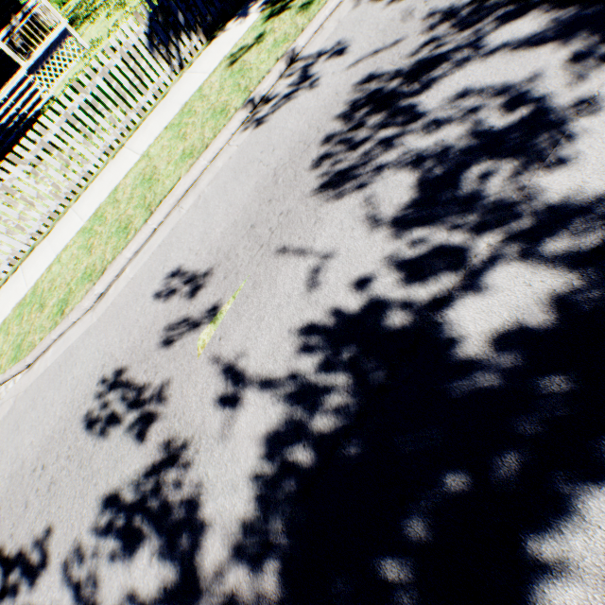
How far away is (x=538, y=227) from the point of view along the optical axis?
2.40 metres

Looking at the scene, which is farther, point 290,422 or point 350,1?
point 350,1

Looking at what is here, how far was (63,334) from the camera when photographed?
484 centimetres

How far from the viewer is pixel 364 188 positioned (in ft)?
11.0

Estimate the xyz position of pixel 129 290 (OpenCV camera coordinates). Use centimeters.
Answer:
(-262, -18, 459)

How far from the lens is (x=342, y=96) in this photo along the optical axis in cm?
420

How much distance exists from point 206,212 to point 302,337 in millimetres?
2735

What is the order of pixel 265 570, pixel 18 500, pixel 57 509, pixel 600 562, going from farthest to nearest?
1. pixel 18 500
2. pixel 57 509
3. pixel 265 570
4. pixel 600 562

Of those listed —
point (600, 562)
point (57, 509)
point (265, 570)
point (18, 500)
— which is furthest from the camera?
point (18, 500)

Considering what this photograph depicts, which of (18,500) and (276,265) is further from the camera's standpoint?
(18,500)

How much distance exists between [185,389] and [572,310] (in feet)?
11.5

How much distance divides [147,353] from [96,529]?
1.84m

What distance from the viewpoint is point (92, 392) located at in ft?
13.0

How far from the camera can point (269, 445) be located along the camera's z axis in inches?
104

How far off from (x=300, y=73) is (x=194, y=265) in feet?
12.0

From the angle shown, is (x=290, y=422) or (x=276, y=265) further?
(x=276, y=265)

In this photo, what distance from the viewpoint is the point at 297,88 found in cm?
482

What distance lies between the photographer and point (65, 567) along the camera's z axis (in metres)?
3.05

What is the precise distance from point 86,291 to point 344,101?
16.0ft

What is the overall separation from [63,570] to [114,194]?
5782 millimetres

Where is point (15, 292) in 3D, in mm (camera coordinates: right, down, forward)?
(-5824, -201, 6141)

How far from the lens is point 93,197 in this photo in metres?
6.39

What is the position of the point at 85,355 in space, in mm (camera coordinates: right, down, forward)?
(-3135, 772, 4371)
